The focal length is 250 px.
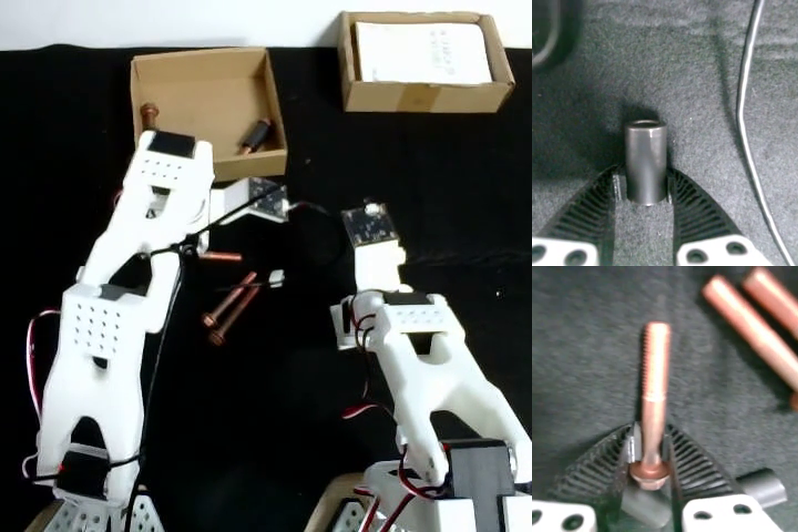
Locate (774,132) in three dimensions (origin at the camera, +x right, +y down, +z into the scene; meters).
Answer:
(0.054, 0.000, 0.128)

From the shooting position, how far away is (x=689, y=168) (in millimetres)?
129

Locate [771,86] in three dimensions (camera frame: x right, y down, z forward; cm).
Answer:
(5.1, -2.3, 12.4)

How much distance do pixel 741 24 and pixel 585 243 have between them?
0.365 ft

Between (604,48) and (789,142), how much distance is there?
101mm

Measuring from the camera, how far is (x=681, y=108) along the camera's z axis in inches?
4.83

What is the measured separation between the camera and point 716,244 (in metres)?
0.077

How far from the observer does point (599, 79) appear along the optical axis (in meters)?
0.118

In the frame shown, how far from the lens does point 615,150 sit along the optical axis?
124mm

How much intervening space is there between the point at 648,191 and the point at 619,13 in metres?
0.081

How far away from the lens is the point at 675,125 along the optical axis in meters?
0.124

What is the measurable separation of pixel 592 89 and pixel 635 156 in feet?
0.128

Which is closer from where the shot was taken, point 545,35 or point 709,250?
point 709,250

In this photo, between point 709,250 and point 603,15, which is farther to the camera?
point 603,15

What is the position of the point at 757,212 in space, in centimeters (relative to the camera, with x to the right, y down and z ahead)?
(4.8, 4.2, 13.6)

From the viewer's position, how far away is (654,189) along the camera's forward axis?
4.38 inches

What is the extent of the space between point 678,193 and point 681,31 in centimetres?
7.3

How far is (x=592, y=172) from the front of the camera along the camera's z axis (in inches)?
4.93

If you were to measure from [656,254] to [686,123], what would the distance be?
7.2cm

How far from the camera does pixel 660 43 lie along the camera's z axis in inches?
4.60

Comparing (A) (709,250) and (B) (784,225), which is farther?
(B) (784,225)
